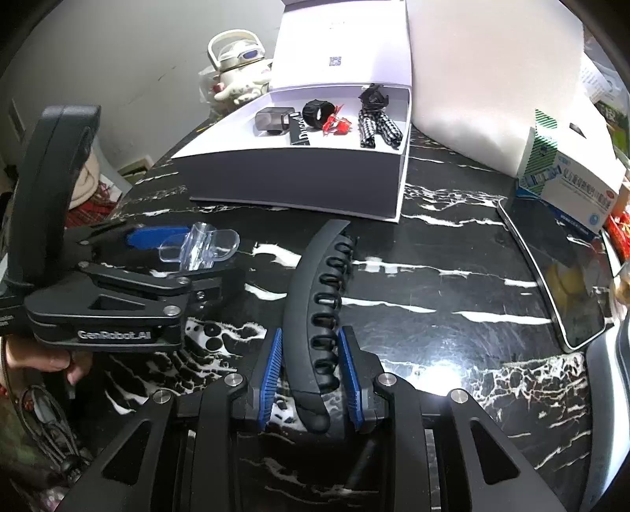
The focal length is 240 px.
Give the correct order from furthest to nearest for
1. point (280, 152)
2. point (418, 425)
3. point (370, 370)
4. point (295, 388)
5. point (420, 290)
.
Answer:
point (280, 152) → point (420, 290) → point (295, 388) → point (370, 370) → point (418, 425)

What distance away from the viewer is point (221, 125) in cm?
25.3

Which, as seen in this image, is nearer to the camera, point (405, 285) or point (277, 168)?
point (405, 285)

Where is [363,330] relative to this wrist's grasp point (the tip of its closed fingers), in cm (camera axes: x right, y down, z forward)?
(2.9, -0.2, 0.2)

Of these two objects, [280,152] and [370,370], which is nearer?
[370,370]

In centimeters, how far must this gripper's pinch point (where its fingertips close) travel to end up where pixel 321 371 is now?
2.3

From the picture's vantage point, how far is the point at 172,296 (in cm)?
10.5

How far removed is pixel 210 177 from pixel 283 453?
231mm

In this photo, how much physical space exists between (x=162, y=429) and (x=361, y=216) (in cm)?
18.0

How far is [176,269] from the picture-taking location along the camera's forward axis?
7.31 inches

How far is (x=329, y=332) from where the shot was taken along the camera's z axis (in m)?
0.119

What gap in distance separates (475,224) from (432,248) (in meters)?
0.053

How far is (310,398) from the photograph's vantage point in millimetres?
104

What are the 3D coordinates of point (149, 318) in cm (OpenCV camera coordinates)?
(-6.7, 2.1, 8.4)

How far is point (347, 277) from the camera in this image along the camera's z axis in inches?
6.02

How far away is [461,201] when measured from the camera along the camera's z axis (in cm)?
17.9

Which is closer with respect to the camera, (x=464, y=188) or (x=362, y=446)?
(x=362, y=446)

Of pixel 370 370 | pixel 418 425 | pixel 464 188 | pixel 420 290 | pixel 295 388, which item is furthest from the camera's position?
pixel 464 188

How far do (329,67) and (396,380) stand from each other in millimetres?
390

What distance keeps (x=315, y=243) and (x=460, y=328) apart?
0.341 ft

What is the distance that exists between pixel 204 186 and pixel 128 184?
0.867m

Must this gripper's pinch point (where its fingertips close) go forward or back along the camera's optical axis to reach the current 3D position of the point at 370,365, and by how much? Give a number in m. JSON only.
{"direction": "back", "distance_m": 0.041}

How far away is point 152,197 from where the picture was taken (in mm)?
286

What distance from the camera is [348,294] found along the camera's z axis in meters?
0.147

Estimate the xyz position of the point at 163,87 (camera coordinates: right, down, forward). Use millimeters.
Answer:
(-484, -596, 518)

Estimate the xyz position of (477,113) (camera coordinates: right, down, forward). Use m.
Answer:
(0.185, -0.171, 0.179)

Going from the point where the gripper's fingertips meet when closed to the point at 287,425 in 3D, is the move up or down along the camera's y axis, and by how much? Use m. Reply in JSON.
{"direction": "down", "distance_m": 0.044}
